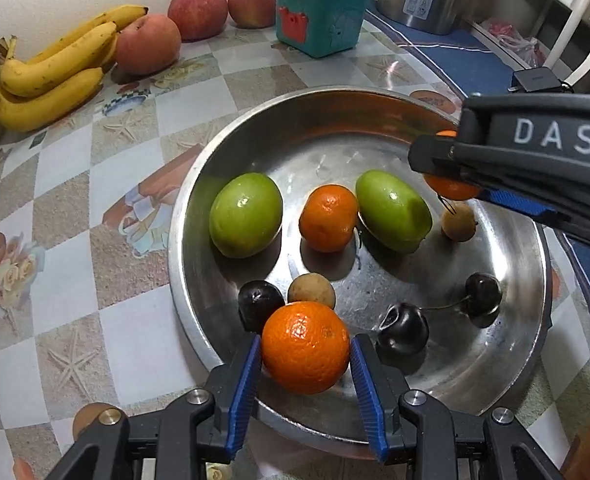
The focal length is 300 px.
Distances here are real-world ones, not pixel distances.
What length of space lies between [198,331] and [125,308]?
69 millimetres

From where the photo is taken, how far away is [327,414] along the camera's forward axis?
125 millimetres

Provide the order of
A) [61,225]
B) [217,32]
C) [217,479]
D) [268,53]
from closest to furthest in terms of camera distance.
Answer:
[217,479] → [61,225] → [268,53] → [217,32]

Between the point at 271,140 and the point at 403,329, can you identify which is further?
the point at 271,140

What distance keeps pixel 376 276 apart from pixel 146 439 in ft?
0.484

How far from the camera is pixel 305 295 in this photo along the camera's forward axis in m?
0.146

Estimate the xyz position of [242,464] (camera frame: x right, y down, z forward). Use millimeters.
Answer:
(-29, 118, 124)

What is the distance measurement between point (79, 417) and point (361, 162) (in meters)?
0.259

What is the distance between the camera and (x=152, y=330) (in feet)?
0.507

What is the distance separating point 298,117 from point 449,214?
12.2 centimetres

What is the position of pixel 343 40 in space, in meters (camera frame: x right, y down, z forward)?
(0.050, -0.213, 0.266)

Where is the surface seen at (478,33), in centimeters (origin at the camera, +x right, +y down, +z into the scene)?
(34.7, -40.7, 39.5)

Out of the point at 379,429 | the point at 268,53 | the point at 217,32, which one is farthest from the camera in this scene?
the point at 217,32

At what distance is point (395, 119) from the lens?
0.684ft

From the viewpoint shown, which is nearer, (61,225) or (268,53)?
(61,225)

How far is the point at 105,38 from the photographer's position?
0.216m

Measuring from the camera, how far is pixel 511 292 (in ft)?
0.529

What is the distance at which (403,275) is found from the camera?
17.4 cm

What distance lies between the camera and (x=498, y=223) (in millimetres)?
183

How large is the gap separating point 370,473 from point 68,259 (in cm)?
23.9

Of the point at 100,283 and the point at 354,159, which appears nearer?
the point at 100,283

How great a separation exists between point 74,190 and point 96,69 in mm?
153

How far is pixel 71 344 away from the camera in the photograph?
0.480 ft
